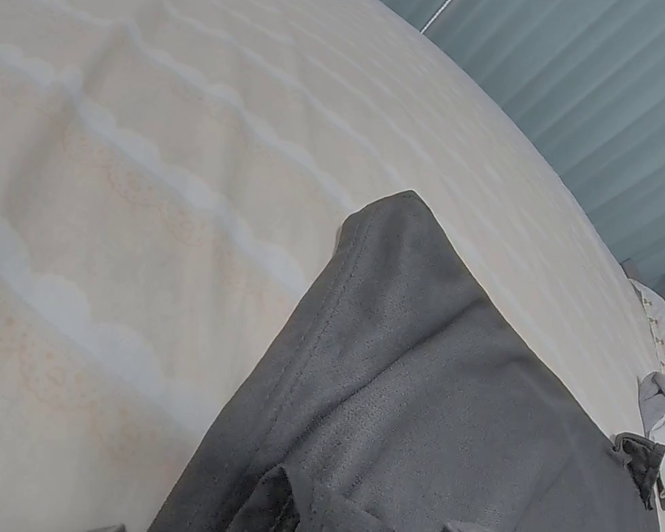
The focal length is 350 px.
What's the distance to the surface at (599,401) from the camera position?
13.1 inches

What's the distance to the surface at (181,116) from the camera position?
6.9 inches

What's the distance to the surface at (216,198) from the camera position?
6.1 inches

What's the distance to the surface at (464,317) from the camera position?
7.9 inches

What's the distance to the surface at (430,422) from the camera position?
5.7 inches

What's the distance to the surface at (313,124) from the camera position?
9.6 inches

